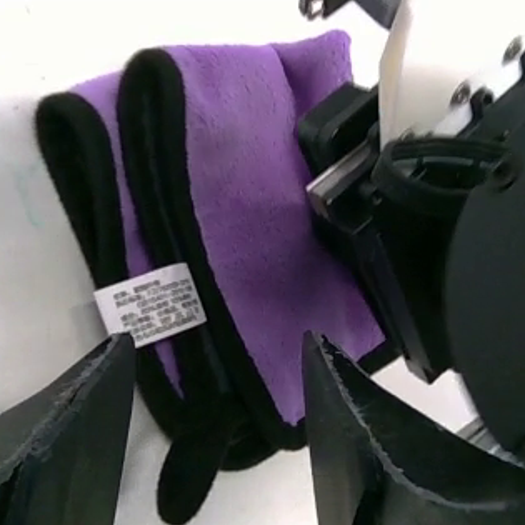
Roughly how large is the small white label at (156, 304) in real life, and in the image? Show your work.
True span: about 3.1 cm
Opposite edges: (105, 323), (196, 291)
Span in pixels = sqrt((196 - 105)^2 + (323 - 291)^2) = 96 px
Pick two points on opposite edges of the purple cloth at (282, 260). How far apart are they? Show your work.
True span: about 14.4 cm
Opposite edges: (258, 47), (300, 418)
Span in pixels = sqrt((300 - 258)^2 + (418 - 47)^2) = 373 px
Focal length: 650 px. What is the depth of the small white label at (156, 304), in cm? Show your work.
Depth = focal length * true span / span in pixels = 650 * 3.1 / 96 = 21.0 cm
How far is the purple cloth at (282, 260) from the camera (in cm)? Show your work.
Depth = focal length * true span / span in pixels = 650 * 14.4 / 373 = 25.1 cm
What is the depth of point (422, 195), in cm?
15.2
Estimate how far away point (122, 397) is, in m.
0.131
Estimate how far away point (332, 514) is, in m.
0.100
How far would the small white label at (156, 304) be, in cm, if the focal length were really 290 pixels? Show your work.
Depth = focal length * true span / span in pixels = 290 * 3.1 / 96 = 9.4 cm
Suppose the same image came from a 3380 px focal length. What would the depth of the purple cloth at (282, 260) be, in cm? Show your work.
Depth = focal length * true span / span in pixels = 3380 * 14.4 / 373 = 130.5 cm
